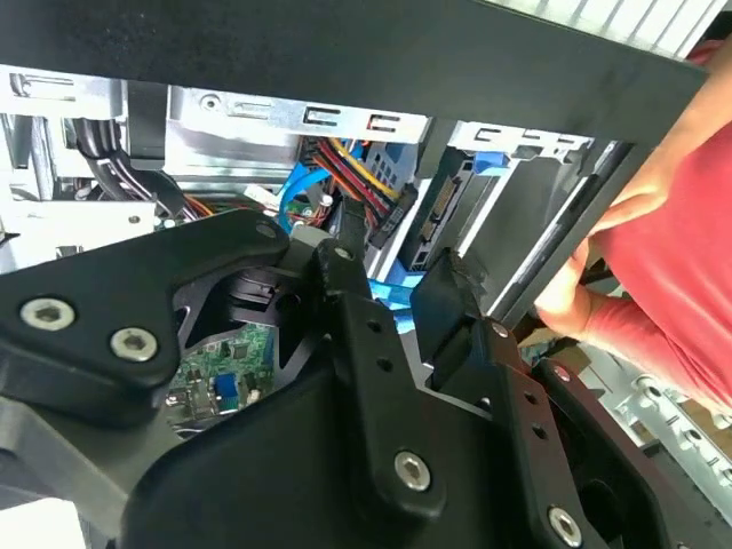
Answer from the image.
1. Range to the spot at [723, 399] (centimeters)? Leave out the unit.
68.6
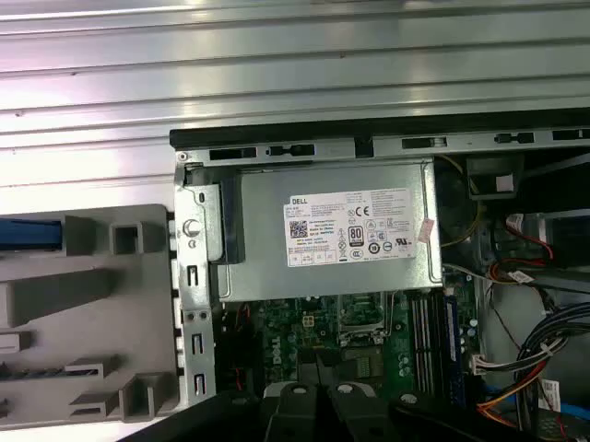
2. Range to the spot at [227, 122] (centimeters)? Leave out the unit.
37.9
